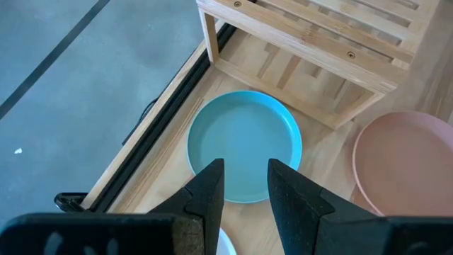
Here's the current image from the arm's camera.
Input: How far should the end effector advance along its axis to be level with the blue plate seen at (244, 132)?
Output: Roughly 276mm
Input: Side of the tan-pink plate seen at (403, 146) with respect to the end effector: left or right?
Output: Right
Input: Can you tell how far the tan-pink plate seen at (403, 146) is from the camera?
Output: Roughly 375mm
